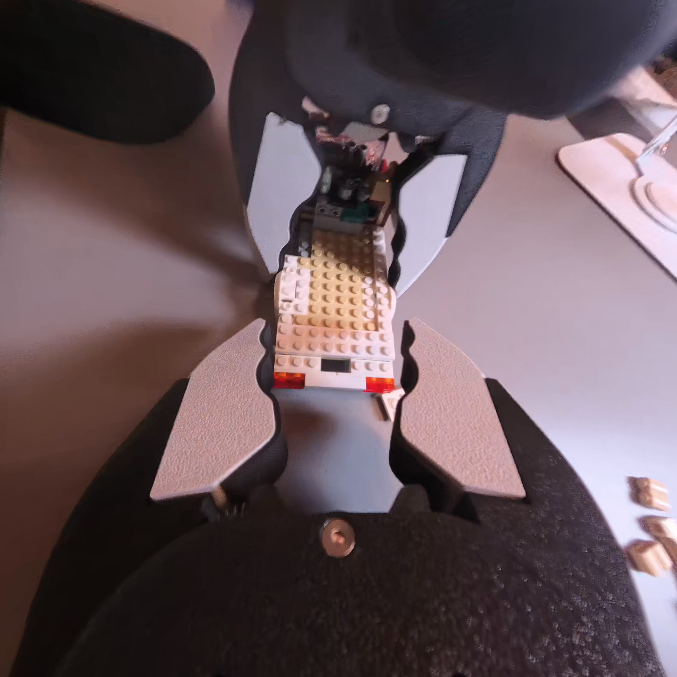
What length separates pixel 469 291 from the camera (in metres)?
0.21

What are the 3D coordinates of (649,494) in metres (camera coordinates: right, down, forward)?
(0.182, 0.091, 0.167)

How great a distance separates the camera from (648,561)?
0.15m

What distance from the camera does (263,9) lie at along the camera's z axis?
88mm

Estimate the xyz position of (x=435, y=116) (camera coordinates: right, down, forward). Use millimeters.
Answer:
(36, -83, 106)

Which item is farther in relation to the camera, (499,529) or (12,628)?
(12,628)

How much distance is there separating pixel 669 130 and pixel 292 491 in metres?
0.51

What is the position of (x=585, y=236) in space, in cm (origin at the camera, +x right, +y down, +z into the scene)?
(23.1, -9.5, 26.5)

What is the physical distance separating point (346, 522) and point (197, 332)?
14.4 cm

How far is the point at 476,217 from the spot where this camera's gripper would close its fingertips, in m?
0.19

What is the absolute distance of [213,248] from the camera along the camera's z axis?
0.19 m

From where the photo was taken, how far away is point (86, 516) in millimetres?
56

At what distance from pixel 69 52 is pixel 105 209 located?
0.430 feet

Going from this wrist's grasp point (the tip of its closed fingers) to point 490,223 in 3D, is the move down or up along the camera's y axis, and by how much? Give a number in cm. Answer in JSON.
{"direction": "up", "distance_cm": 9.2}

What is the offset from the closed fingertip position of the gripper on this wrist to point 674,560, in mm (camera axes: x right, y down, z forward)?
(188, 132, 14)

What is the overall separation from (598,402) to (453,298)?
0.391 feet

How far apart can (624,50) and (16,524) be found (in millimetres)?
222

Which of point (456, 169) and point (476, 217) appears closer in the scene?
point (456, 169)

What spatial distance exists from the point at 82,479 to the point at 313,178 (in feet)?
0.56

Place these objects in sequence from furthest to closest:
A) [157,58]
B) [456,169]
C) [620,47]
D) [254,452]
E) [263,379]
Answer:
[157,58]
[456,169]
[263,379]
[254,452]
[620,47]

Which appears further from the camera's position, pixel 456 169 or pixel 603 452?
pixel 603 452

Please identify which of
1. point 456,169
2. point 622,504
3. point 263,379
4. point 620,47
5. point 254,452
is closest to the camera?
point 620,47

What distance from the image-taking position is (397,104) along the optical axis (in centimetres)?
10.2

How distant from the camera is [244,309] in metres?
0.17

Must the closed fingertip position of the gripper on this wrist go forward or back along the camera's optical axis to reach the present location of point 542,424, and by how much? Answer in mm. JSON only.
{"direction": "forward", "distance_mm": 36}

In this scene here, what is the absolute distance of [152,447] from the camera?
2.71 inches

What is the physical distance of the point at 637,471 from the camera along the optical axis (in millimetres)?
178
